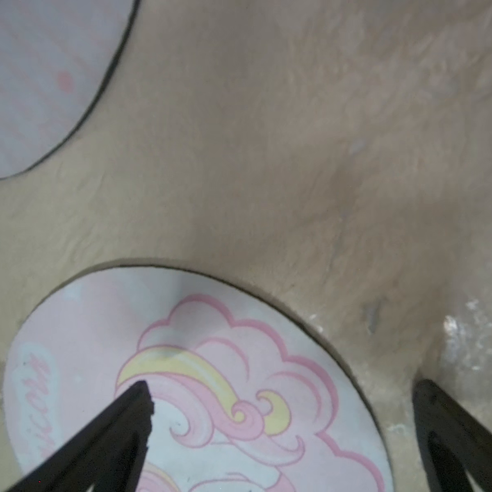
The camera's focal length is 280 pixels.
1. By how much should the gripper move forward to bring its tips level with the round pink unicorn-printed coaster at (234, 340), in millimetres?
18 mm in the pointing direction.
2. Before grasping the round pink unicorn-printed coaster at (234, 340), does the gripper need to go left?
yes
